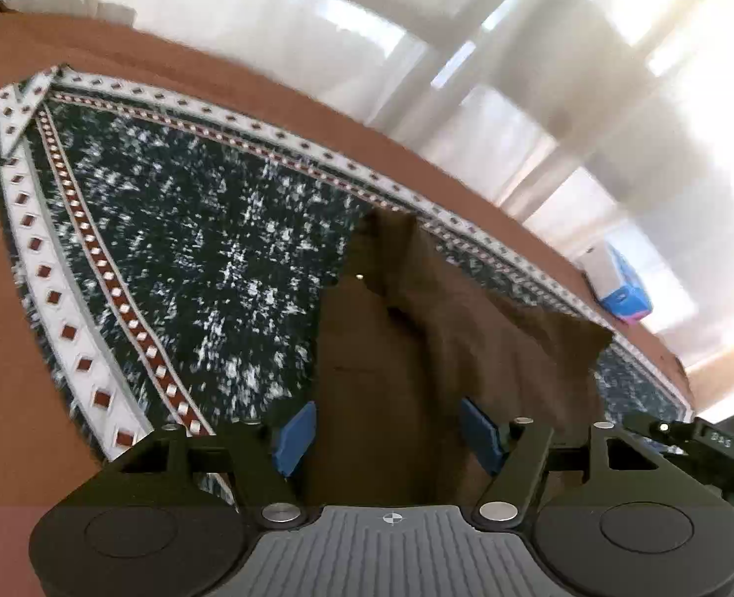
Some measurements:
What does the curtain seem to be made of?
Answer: It seems to be made of thin, sheer fabric.
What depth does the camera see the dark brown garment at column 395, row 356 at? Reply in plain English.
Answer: Maybe 208 mm.
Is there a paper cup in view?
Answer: No, there isn't one.
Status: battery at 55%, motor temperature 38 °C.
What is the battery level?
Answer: The battery level is 55%.
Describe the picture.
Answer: A dark brown garment lies on a dark patterned cloth with a light diamond-patterned border, with a pale curtain and a small blue and white box beyond it and a gripper in the foreground.
